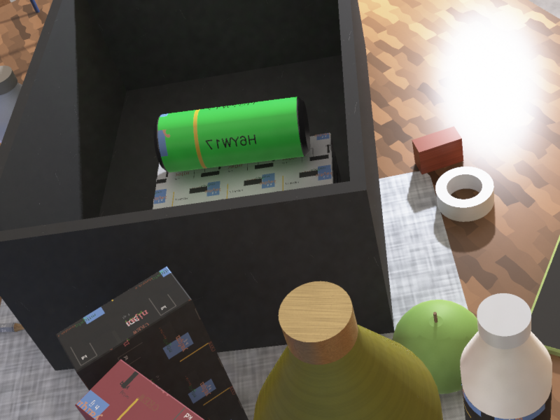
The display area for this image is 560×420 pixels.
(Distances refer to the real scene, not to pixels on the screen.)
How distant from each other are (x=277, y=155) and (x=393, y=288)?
0.153m

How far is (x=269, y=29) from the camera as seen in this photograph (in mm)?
938

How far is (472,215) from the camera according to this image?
29.55 inches

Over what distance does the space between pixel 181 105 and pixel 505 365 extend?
57.5cm

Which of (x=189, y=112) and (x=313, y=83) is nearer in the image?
(x=189, y=112)

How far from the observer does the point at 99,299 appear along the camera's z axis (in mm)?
663

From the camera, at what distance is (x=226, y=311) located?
67.3 cm

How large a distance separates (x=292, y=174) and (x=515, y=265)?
0.208 metres

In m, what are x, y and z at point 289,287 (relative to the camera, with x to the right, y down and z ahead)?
(0.007, 0.060, 0.649)

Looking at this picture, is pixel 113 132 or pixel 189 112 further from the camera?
pixel 113 132

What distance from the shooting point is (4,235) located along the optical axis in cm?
61.8

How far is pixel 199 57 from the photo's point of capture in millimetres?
967

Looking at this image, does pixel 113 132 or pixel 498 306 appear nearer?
pixel 498 306

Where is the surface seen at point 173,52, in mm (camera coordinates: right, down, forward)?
(-122, -181, 962)

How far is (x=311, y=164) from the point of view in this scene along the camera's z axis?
74.8 cm

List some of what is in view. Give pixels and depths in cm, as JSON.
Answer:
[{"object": "block", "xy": [437, 150], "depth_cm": 79.1}]

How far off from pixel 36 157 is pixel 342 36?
0.941 ft

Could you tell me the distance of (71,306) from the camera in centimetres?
67.1
